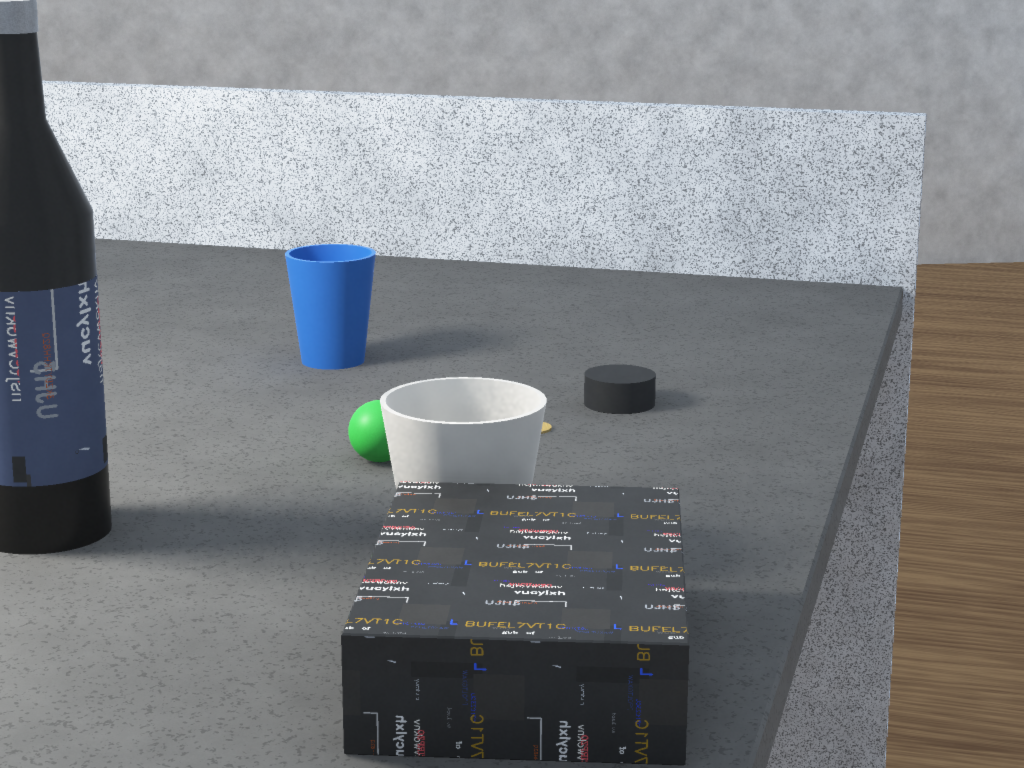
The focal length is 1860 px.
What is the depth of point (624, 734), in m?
0.795
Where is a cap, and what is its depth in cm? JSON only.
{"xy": [619, 389], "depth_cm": 129.6}
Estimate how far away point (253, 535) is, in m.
1.067
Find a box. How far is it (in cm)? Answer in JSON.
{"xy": [521, 626], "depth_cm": 79.9}
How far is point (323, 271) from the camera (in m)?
1.381
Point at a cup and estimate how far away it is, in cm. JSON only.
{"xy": [331, 302], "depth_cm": 139.1}
